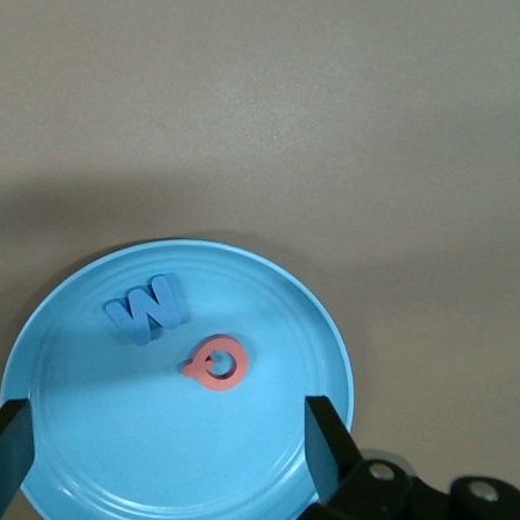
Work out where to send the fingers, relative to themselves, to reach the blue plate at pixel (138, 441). left: 2.5 centimeters, then down: 7.8 centimeters, then forward: 10.6 centimeters
